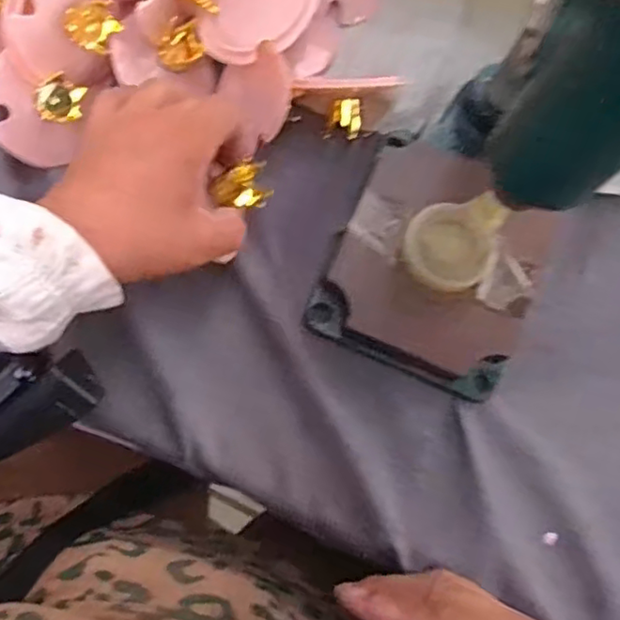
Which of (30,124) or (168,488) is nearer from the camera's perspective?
(30,124)

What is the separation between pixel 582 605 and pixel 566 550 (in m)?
0.03

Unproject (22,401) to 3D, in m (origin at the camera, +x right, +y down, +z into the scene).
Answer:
(-0.139, 0.044, 0.276)

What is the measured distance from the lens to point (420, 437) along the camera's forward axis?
14.38 inches

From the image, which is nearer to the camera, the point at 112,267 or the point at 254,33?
the point at 112,267

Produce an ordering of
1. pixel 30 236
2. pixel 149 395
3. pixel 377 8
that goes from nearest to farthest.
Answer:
pixel 30 236
pixel 149 395
pixel 377 8

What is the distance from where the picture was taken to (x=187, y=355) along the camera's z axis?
0.36 metres

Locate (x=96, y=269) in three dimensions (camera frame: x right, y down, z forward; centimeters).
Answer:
(-9.4, -1.8, 25.1)

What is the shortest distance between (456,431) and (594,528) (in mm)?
90

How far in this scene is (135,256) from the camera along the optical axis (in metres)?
0.27

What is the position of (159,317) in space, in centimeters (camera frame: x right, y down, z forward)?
(-9.3, 0.4, 35.6)

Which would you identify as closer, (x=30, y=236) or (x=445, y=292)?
(x=30, y=236)

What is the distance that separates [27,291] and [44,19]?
0.19 meters

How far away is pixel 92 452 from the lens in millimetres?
450

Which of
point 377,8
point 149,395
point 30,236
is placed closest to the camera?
point 30,236

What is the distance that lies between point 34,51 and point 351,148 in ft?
0.68

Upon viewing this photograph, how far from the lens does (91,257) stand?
0.25 m

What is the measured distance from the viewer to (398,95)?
0.41 meters

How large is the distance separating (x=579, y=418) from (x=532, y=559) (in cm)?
8.6

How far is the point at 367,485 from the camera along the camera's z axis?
1.163ft

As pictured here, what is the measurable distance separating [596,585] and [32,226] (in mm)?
348

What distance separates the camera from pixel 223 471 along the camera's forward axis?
0.34m

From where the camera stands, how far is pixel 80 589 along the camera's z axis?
1.085 ft
